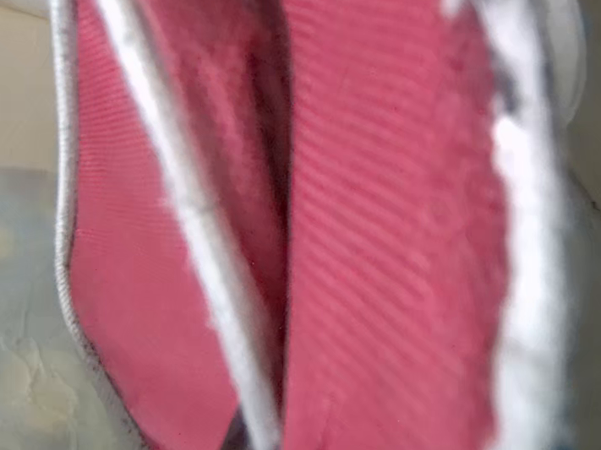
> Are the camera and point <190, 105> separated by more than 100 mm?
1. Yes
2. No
2. No
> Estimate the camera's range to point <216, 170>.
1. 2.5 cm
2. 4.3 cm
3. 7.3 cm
3. 7.3 cm
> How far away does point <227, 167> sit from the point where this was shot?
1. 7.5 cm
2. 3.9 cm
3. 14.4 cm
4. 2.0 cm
1. 7.5 cm
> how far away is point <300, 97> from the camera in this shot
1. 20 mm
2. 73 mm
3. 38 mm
2. 73 mm
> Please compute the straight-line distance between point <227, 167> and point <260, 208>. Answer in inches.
0.3 in
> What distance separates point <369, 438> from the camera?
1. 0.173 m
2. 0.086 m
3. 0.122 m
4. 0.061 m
4. 0.061 m
